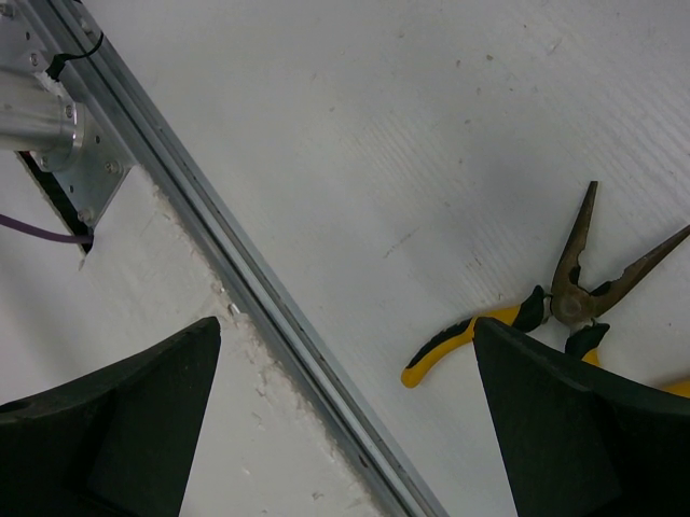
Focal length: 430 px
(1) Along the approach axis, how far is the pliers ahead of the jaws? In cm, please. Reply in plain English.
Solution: That'd be 3.4 cm.
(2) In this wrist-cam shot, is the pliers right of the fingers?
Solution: Yes
